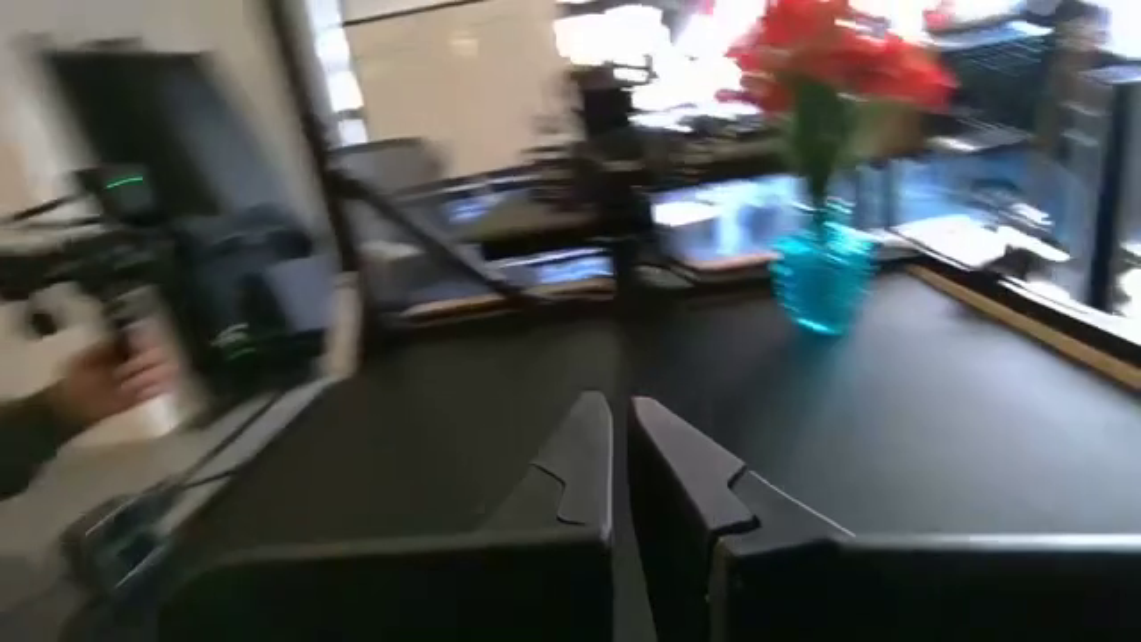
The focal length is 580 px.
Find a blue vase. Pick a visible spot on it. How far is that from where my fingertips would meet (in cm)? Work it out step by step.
Where the fingertips would meet: pixel (637, 419), depth ≈ 10.9 cm
Blue vase: pixel (826, 264), depth ≈ 57.6 cm
Forward = object depth − fingertip depth = 57.6 − 10.9 = 46.7 cm
Right of the fingertips ≈ 23.3 cm
Down from the fingertips ≈ -7.5 cm
Straight-line distance = √(forward² + right² + down²) = √(46.7² + 23.3² + (-7.5)²) = 52.7 cm
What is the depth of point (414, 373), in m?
0.682
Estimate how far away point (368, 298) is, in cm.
78.9
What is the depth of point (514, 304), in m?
0.814
